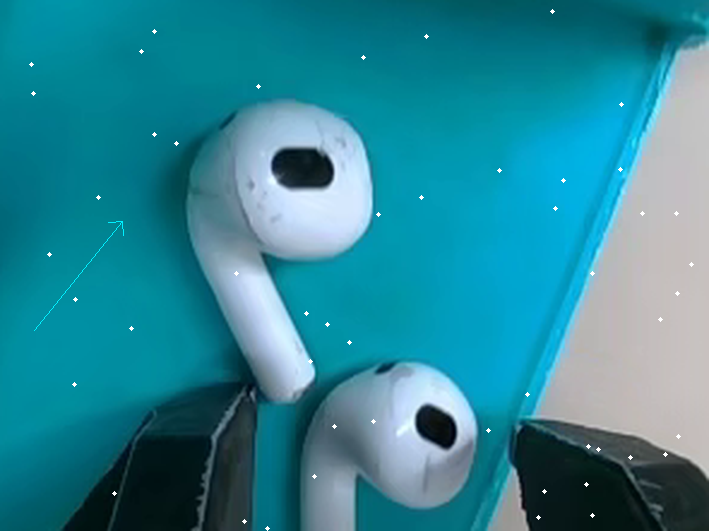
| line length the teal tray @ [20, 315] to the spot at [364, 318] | 35 mm |
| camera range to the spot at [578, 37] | 104 mm |
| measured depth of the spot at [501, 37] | 101 mm |
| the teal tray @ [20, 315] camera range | 91 mm |
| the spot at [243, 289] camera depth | 94 mm |
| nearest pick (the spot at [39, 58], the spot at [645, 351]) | The spot at [39, 58] |
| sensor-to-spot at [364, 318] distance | 101 mm |
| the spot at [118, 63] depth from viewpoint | 88 mm |
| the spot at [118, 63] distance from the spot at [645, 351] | 68 mm |
